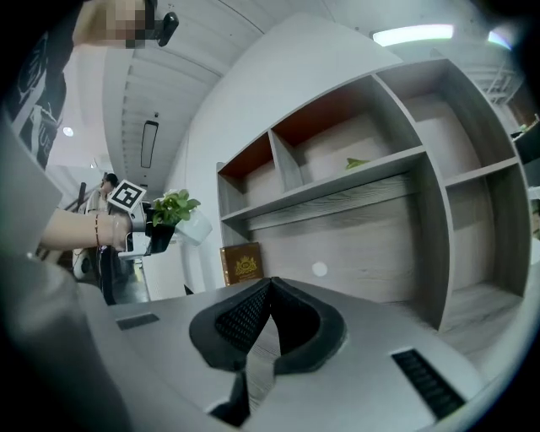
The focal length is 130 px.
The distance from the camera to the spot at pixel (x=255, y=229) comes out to 54.2 centimeters.
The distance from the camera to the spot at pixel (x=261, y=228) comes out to 51.8 centimeters.
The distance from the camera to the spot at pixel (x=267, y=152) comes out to 44.1 centimeters.
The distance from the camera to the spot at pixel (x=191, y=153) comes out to 127.0 centimeters.
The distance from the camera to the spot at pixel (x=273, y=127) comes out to 32.8 centimeters.
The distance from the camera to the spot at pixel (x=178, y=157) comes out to 182.8 centimeters.
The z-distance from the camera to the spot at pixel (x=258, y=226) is 52.4 centimeters.
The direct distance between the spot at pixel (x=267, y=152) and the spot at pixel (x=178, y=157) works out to 225.6 centimeters.
